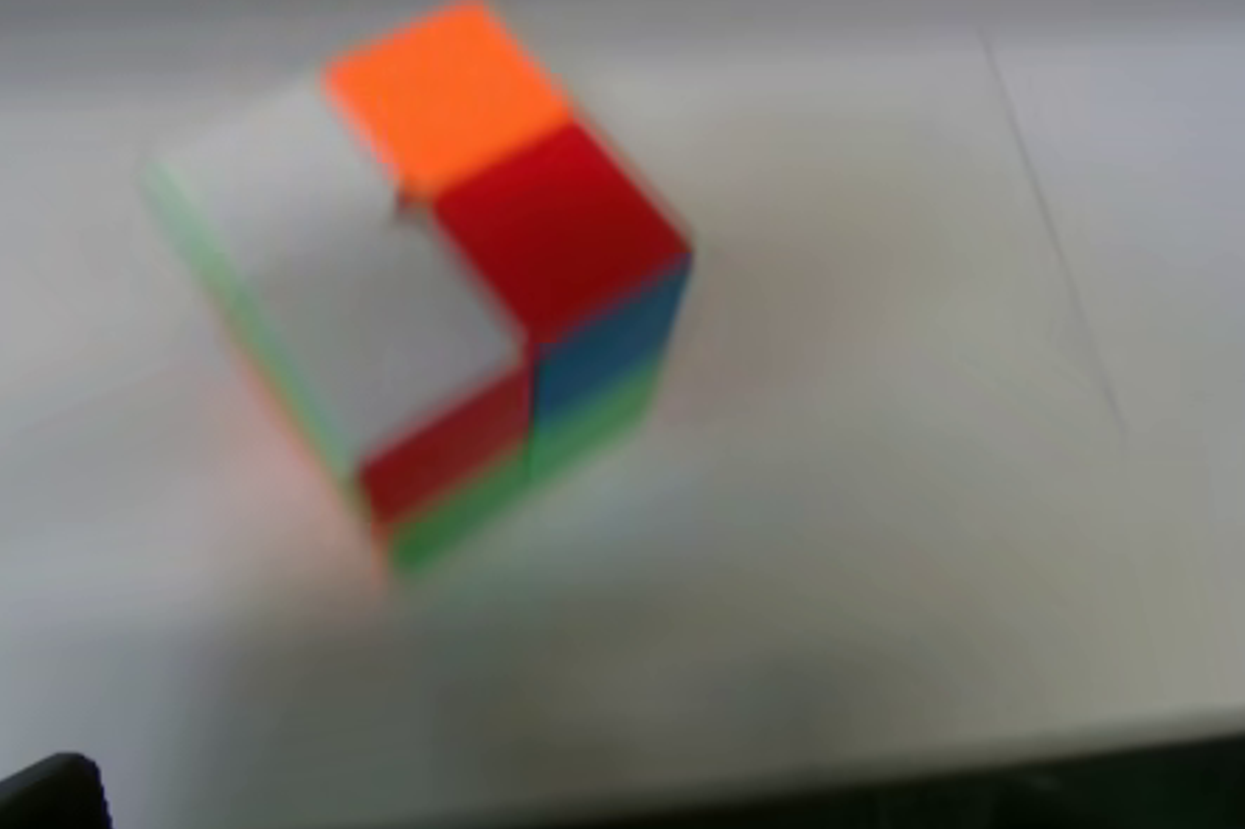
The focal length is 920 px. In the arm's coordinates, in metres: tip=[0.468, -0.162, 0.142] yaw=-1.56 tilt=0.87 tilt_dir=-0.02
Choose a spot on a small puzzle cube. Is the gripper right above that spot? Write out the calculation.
Small puzzle cube: pixel (428, 245)
Spot straight below the gripper: (533, 807)
Gap right in the picture ~ -0.020 m
Gap up in the picture ~ 0.078 m
Picture right, in the arm's axes = (cos(yaw), sin(yaw)) = (cos(-1.56), sin(-1.56)) = (0.011, -1.000)
Picture up, in the arm's axes = (-sin(yaw), cos(yaw)) = (1.000, 0.011)
Move = gap right * picture right + gap up * picture up = -0.020 * (0.011, -1.000) + 0.078 * (1.000, 0.011) = (0.078, 0.021) m
Goal = tip + move = (0.468, -0.162) + (0.078, 0.021) = (0.546, -0.141) m
Length of the move = sqrt(0.078**2 + 0.021**2) = 0.081 m
Lined up (within 0.02 m)? 0.081 >= 0.02, so no
